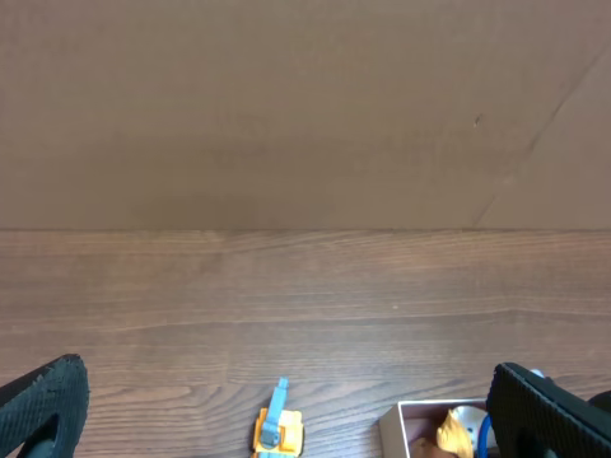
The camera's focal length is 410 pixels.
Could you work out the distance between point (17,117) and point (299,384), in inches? Around 19.0 in, point to point.
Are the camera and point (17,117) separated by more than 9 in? yes
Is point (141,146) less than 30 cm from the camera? no
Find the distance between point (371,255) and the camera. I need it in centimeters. It's roughly 69.0 cm from the lens.
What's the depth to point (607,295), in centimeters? It's about 68.6 cm away.
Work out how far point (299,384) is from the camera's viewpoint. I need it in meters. 0.552 m.
